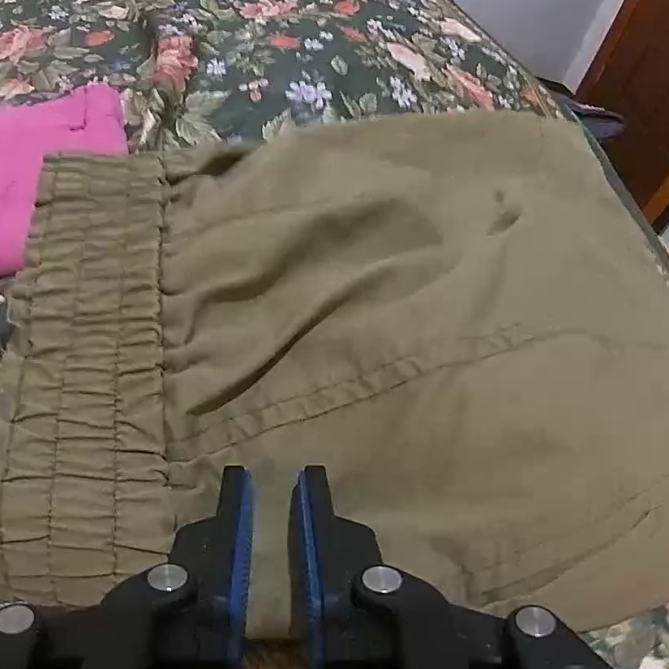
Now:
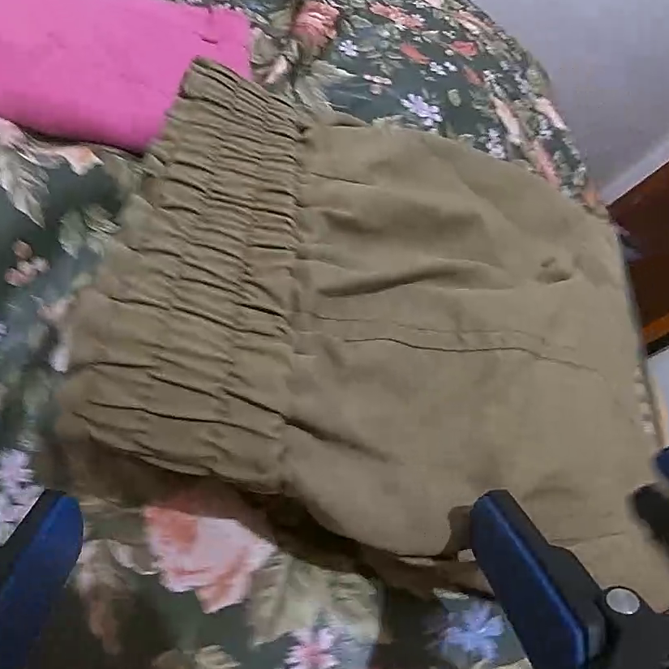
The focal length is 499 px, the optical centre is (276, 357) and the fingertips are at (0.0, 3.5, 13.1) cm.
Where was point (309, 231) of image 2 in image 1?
[179, 325]
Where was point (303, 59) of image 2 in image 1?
[173, 102]
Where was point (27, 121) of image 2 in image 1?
out of view
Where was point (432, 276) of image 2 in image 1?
[336, 306]
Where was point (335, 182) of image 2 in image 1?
[210, 234]
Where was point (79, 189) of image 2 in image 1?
out of view
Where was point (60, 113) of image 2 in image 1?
out of view
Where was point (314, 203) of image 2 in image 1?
[183, 283]
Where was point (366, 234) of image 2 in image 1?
[250, 293]
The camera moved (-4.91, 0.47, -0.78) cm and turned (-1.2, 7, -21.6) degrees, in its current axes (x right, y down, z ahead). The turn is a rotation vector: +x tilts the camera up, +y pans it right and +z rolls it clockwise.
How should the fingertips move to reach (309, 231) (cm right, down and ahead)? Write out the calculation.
Match in image 1: (179, 325)
Lens distortion: small
Without the rotation = (179, 325) rotated by (1.2, -7, 21.6) degrees = (137, 267)
Shift in x = 137 - 309 = -172 px
Pixels from centre = 137 - 276 = -139 px
Depth = (focal length * move right - pixels from centre * move ahead) / shift = (499 * (-4.91) - (-139) * (-0.78)) / (-172) = (-2450.09 - 108.42) / (-172) = -2558.51 / (-172) = 14.9 cm
Right of the camera = (x - centre x) * depth / focal length = (309 - 276) * 14.9 / 499 = 1.0 cm
Down from the camera = (y - centre y) * depth / focal length = (231 - 357) * 14.9 / 499 = -3.8 cm
Offset = (right, down, depth) - fingertips = (1.0, -3.8, 14.9) - (0.0, 3.5, 13.1) = (1.0, -7.3, 1.8) cm
Between the fingers? no
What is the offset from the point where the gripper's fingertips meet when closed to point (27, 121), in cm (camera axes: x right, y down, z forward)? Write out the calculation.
Match in image 1: out of view, so can't triangulate
Estimated depth ≈ 18.3 cm
Right of the camera ≈ -11.0 cm
Down from the camera ≈ -10.5 cm
Offset = (right, down, depth) - fingertips = (-11.0, -10.5, 18.3) - (0.0, 3.5, 13.1) = (-11.0, -14.0, 5.2) cm
Between the fingers? no
